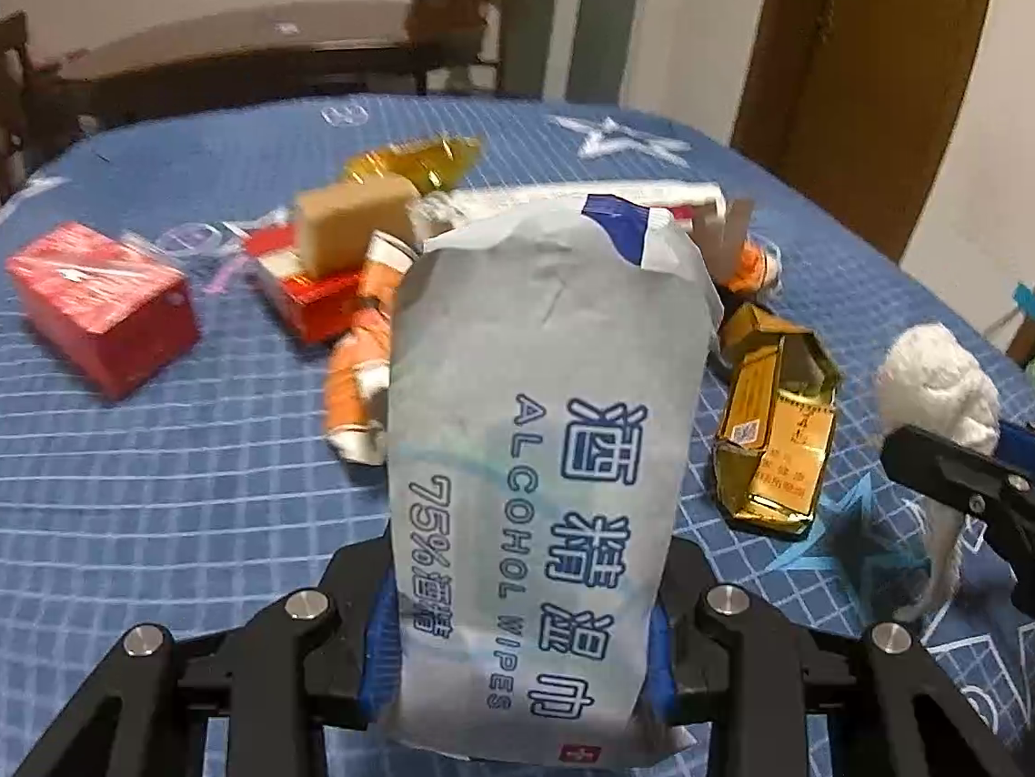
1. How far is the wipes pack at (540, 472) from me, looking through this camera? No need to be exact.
7 centimeters.
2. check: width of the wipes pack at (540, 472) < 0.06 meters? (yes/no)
Yes.
